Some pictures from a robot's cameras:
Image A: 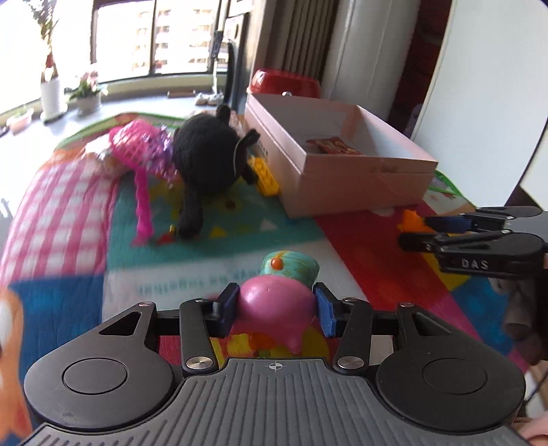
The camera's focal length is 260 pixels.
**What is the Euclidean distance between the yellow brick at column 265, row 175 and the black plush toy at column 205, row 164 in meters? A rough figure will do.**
0.08 meters

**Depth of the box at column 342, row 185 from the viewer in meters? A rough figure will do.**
0.24 meters

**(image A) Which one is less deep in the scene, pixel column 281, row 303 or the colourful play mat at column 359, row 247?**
Pixel column 281, row 303

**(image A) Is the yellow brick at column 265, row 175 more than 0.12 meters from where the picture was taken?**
Yep

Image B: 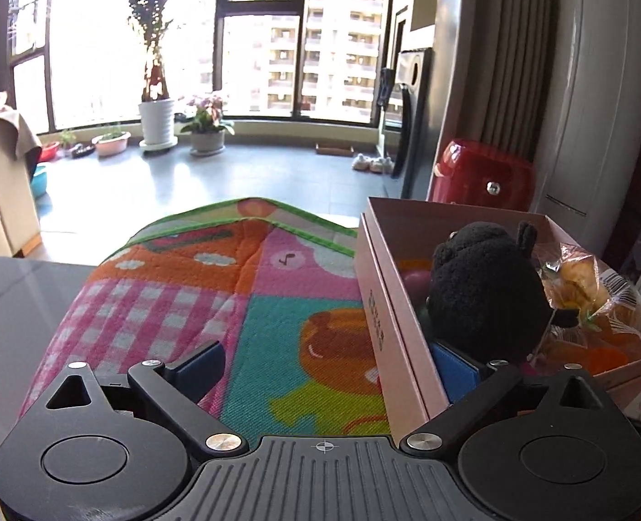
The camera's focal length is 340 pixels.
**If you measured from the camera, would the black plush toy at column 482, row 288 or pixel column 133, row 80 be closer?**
The black plush toy at column 482, row 288

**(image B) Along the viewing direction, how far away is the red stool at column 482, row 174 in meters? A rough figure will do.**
0.71 meters

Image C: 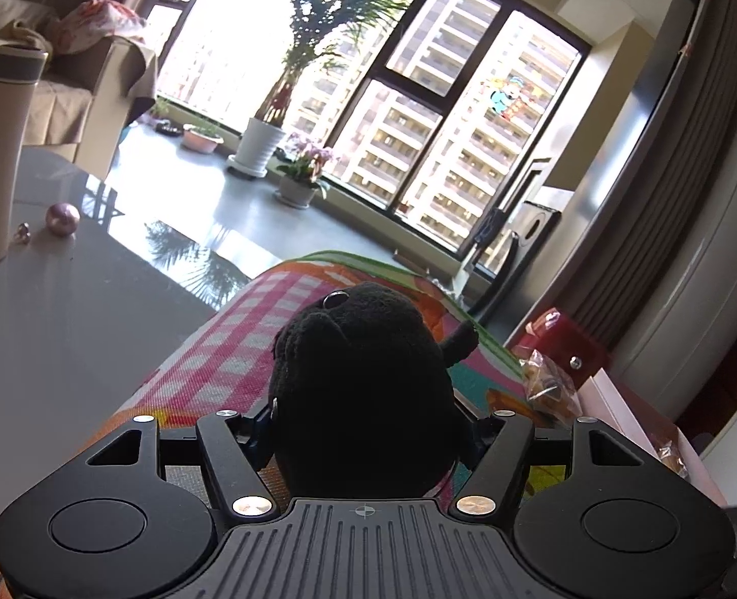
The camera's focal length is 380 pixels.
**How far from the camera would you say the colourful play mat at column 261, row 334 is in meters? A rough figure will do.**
0.24 meters

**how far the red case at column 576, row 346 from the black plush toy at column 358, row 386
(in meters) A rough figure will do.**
0.91 meters

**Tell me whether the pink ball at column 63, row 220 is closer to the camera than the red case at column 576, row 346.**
Yep

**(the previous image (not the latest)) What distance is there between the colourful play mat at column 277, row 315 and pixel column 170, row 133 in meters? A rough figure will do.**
2.66 meters

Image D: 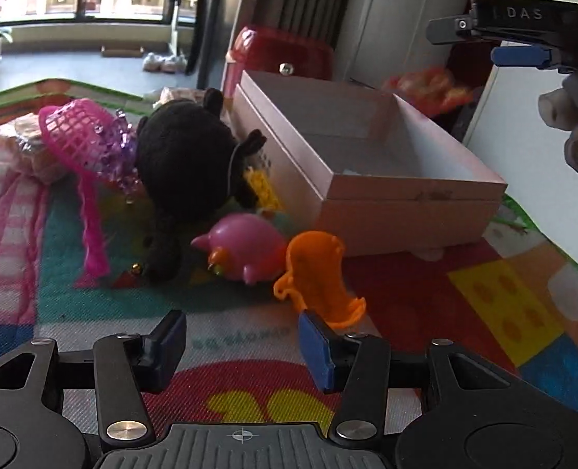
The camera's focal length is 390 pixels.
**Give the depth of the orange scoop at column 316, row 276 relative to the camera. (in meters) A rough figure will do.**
0.20 meters

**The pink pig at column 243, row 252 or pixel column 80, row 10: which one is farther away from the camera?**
Pixel column 80, row 10

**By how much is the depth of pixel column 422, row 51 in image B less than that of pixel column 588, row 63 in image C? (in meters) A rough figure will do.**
0.92 meters

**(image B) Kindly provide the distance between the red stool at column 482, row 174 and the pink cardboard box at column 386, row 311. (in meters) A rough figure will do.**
0.65 meters

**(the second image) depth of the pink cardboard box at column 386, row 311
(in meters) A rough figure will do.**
0.20 meters

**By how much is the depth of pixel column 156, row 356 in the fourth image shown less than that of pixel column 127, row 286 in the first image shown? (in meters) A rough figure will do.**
0.07 meters

